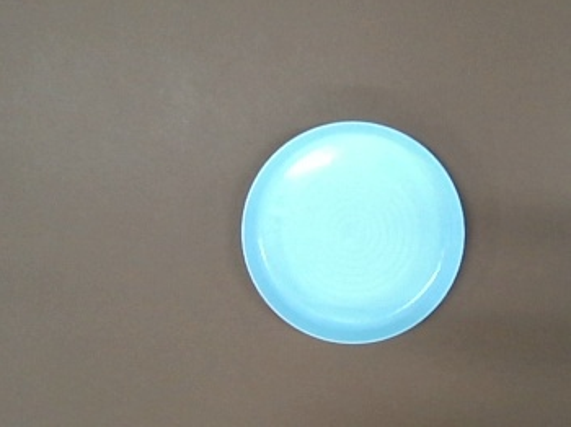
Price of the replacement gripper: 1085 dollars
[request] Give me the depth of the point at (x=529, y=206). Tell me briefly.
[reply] Estimated at 518 mm.
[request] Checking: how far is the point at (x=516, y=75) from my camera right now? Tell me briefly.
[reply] It's roughly 513 mm from the lens.
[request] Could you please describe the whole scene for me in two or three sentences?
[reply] A single round, light blue plate rests on a plain brown surface. The plate is empty, with a slightly shiny finish and faint circular rings near its middle. Nothing else is on the surface in view.
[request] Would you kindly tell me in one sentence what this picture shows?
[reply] The picture shows an empty light blue plate on a plain brown surface.
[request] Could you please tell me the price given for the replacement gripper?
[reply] 1085 dollars
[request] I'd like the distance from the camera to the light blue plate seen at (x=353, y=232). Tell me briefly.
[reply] 537 mm from the camera.
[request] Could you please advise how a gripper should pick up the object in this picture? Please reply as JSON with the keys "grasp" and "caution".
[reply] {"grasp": "Close the gripper gently on the raised rim and keep it level while lifting.", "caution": "The surface looks smooth and may be slippery or breakable, so avoid squeezing hard or dropping it."}
